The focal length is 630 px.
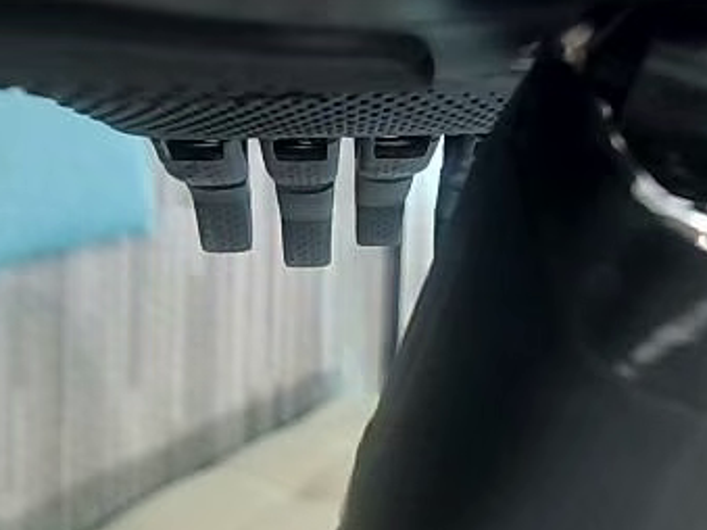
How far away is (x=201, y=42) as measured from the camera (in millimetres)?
66

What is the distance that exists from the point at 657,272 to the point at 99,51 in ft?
0.196

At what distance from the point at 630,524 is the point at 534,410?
0.015 meters

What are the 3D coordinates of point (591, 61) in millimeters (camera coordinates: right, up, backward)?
(24, 21, -62)

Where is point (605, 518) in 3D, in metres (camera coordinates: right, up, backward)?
(0.025, -0.025, -0.066)

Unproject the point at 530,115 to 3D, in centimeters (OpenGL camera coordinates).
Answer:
(1.9, 1.6, -6.5)

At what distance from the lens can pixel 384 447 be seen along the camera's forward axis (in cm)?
8.3

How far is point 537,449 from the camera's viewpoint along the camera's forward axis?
6.6 cm

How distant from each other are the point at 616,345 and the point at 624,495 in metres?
0.017

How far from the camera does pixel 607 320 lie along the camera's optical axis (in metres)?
0.058

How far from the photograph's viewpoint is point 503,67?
0.074m

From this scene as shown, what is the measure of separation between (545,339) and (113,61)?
0.054 meters

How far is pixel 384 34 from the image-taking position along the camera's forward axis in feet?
0.210

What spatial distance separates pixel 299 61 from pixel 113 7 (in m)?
0.020

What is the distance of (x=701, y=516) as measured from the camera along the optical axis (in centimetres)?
6.4

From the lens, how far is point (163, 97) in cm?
8.3

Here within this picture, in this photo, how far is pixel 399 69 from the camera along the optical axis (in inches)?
2.83
